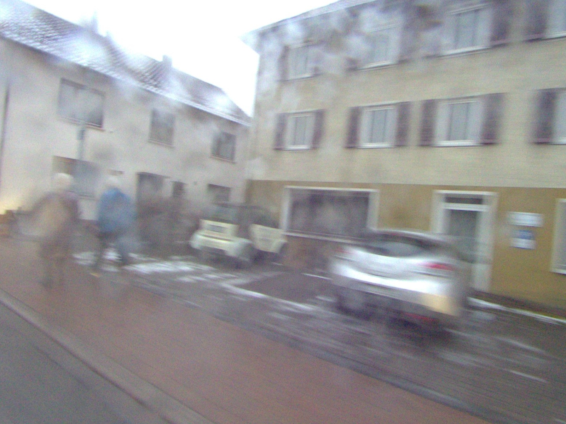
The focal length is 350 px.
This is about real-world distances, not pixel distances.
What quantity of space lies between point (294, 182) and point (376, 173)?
2831mm

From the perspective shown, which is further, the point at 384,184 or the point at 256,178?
the point at 256,178

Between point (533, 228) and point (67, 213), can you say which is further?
point (533, 228)

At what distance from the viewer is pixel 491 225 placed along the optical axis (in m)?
8.42

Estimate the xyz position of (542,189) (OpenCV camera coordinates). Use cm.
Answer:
(596, -50, 791)

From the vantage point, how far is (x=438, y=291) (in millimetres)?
4318

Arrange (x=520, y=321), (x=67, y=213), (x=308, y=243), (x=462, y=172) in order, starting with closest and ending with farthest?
(x=67, y=213) < (x=520, y=321) < (x=462, y=172) < (x=308, y=243)

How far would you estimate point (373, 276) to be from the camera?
4652 mm

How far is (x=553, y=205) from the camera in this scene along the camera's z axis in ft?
25.5

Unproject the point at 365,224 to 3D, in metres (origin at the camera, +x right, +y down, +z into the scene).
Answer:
(2.61, 0.39, 10.89)

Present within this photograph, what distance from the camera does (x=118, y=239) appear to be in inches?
233

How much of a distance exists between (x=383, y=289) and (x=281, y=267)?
524 cm

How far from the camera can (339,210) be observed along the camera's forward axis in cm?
1142

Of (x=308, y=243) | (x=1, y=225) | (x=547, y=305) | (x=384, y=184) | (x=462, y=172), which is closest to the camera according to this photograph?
(x=547, y=305)

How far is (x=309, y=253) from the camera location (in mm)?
10749

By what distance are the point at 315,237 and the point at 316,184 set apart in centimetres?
166

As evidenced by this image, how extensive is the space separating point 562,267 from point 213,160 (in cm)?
1475

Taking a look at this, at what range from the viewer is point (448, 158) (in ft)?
29.9

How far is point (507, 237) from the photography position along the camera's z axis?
27.1ft

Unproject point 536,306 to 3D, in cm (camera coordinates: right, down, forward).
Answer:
(562, 202, 757)

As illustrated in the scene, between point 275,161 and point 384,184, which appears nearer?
point 384,184

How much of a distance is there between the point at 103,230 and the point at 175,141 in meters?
11.3

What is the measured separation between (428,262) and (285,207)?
761 cm
